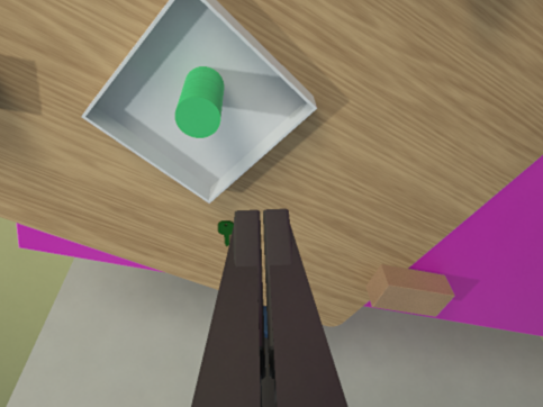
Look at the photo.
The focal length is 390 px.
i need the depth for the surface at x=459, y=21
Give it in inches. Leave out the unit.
12.0
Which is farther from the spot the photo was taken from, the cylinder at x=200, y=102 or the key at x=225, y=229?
key
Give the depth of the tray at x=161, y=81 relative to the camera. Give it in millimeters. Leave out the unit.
319
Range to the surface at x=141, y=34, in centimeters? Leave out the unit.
29.7
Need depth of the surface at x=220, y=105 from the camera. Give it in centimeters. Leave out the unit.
28.8
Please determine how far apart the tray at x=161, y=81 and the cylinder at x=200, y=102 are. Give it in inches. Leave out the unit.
2.8
